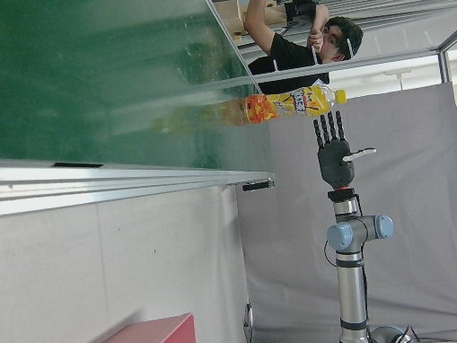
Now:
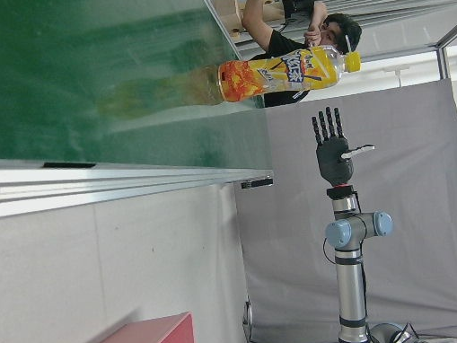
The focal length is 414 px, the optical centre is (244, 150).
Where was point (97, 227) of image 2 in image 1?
[100, 228]
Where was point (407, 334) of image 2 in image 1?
[407, 337]
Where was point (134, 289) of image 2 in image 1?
[136, 290]
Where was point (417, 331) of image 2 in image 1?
[417, 335]
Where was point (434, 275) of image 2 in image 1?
[435, 278]
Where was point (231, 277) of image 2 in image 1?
[232, 280]
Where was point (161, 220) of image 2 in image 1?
[163, 221]
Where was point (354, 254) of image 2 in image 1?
[355, 257]
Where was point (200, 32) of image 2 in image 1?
[204, 36]
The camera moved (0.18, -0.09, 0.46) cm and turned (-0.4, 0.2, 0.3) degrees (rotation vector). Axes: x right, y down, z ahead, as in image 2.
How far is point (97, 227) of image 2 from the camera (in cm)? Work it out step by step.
In image 1: (100, 228)
Lens distortion: small
Without the rotation = (100, 228) rotated by (0.4, -0.2, -0.3) degrees = (99, 226)
Parallax in x = 99 - 97 = 2 px, too small to triangulate
Depth by eye ~ 61.6 cm
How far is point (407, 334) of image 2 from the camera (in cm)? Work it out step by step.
In image 1: (407, 337)
Lens distortion: small
Without the rotation = (407, 337) rotated by (0.4, -0.2, -0.3) degrees = (406, 332)
Parallax in y = 332 - 334 = -2 px, too small to triangulate
Depth by eye ~ 124.8 cm
